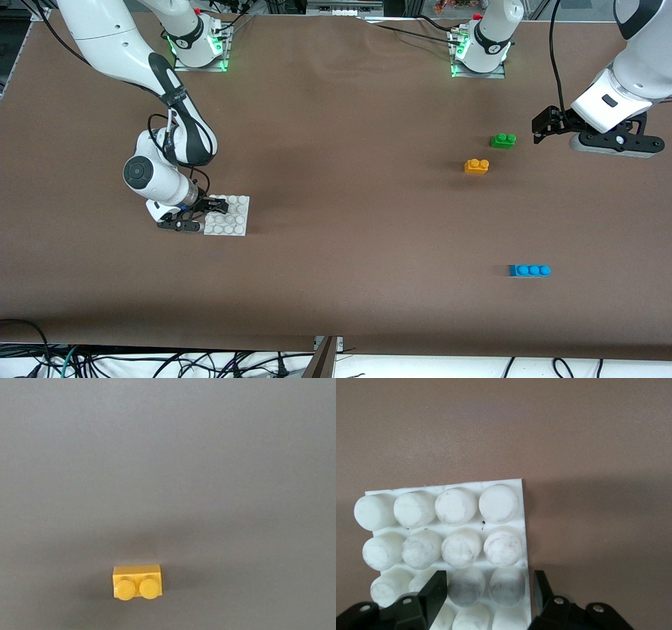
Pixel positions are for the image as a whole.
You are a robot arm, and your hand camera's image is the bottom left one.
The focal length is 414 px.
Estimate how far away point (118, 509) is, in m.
0.558
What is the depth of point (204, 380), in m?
0.529
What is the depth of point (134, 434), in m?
0.543
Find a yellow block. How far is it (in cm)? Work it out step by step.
Pixel: (137, 582)
Endpoints: (113, 583), (162, 581)
Span in pixels = sqrt((162 - 113)^2 + (583 - 581)^2) = 49 px
True span: about 6.3 cm
Distance = focal length * true span / span in pixels = 414 * 6.3 / 49 = 53.2 cm
